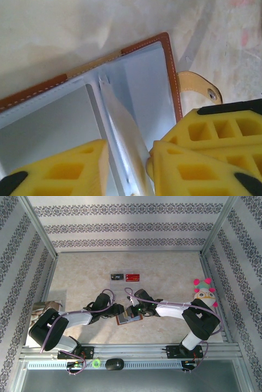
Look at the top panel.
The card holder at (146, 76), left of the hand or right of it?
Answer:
From what I can see, right.
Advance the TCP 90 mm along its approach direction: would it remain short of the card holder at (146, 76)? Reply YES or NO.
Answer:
NO
